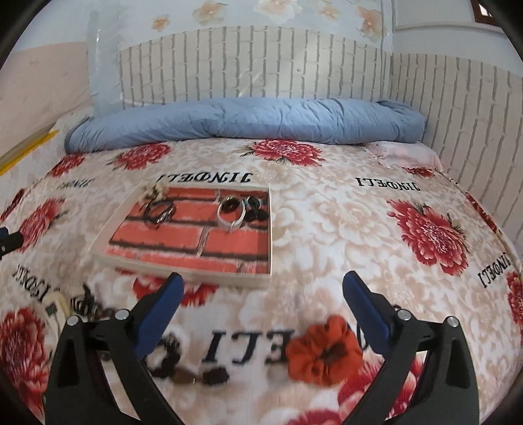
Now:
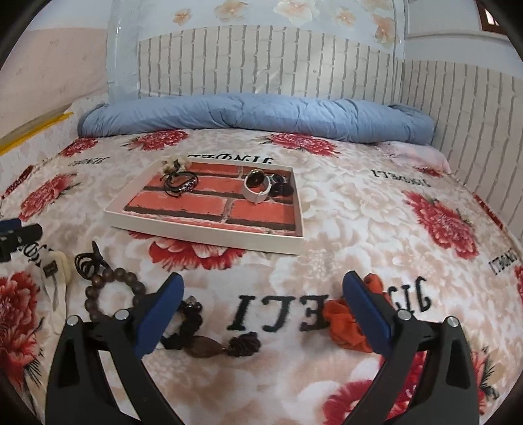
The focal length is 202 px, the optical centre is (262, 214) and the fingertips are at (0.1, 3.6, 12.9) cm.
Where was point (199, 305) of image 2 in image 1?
[177, 343]
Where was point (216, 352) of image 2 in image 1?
[194, 381]
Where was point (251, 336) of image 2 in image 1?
[221, 370]
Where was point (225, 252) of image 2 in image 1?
[199, 289]
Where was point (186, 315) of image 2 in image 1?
[167, 350]
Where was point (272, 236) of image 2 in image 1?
[239, 276]
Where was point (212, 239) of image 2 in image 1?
[187, 276]
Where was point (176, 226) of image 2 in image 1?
[153, 267]
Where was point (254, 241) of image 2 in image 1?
[224, 279]
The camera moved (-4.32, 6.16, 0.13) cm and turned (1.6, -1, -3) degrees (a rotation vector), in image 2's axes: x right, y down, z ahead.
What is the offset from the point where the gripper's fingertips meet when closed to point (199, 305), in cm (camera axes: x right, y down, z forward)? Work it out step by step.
In image 1: (177, 343)
Lens distortion: too large to triangulate
Estimated depth ≈ 19.6 cm
Right of the camera ≈ -6.8 cm
Down from the camera ≈ 9.9 cm
Offset = (right, down, depth) − fingertips = (-6.8, 9.9, 19.6) − (0.1, 3.6, 12.9) = (-6.9, 6.3, 6.7) cm
Between the fingers? no
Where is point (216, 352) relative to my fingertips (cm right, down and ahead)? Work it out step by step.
In image 1: (194, 381)
Lens distortion: too large to triangulate
Estimated depth ≈ 15.6 cm
Right of the camera ≈ -4.4 cm
Down from the camera ≈ 13.2 cm
Offset = (right, down, depth) − fingertips = (-4.4, 13.2, 15.6) − (0.1, 3.6, 12.9) = (-4.5, 9.6, 2.7) cm
Between the fingers? no
